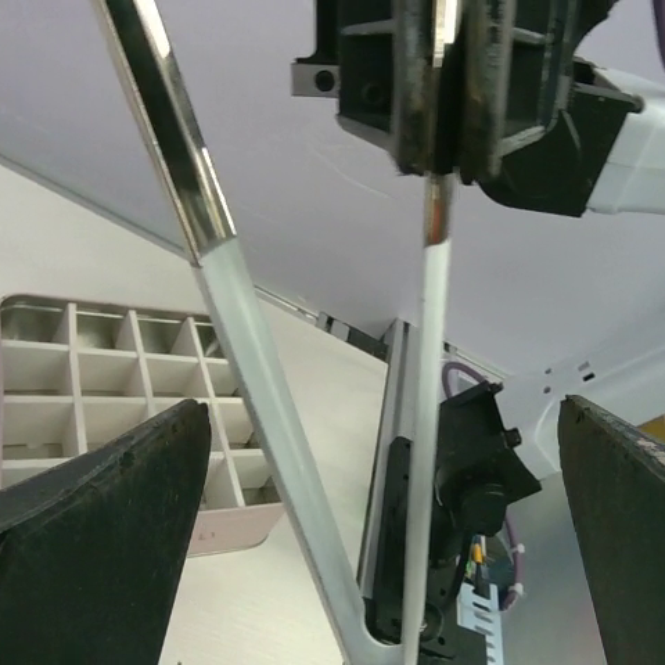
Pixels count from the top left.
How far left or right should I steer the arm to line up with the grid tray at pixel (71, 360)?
Maybe 8.2in to the left.
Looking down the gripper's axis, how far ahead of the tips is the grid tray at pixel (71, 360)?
Roughly 6.2in.
